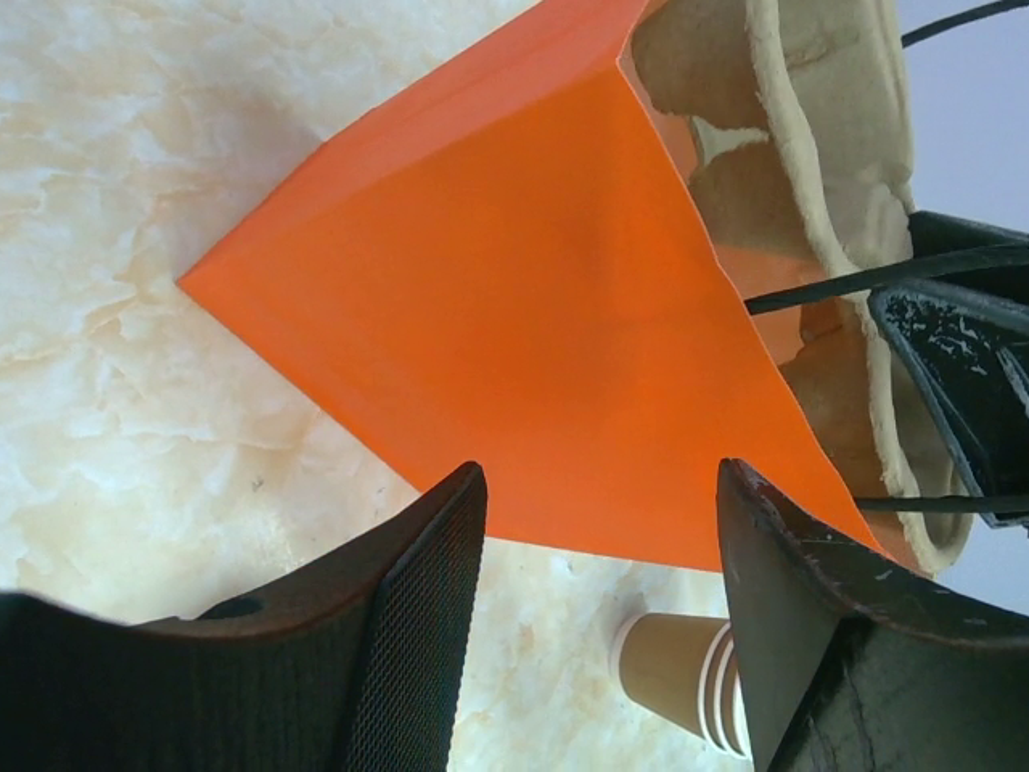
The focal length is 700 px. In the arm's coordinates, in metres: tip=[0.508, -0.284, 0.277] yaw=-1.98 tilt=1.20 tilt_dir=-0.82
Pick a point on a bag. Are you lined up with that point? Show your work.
Bag: at (520, 322)
Going straight down, the gripper lands at: (211, 483)
Gap right in the image ≈ 0.033 m
Gap up in the image ≈ 0.051 m
Image right, in the arm's axes = (cos(yaw), sin(yaw)) = (cos(-1.98), sin(-1.98)) = (-0.398, -0.917)
Image up, in the arm's axes = (-sin(yaw), cos(yaw)) = (0.917, -0.398)
Move = gap right * image right + gap up * image up = 0.033 * (-0.398, -0.917) + 0.051 * (0.917, -0.398) = (0.034, -0.051) m
Goal = tip + move = (0.508, -0.284) + (0.034, -0.051) = (0.542, -0.335) m
Length of the move = sqrt(0.034^2 + (-0.051)^2) = 0.061 m
Lined up (within 0.02 m)? 0.061 >= 0.02, so no
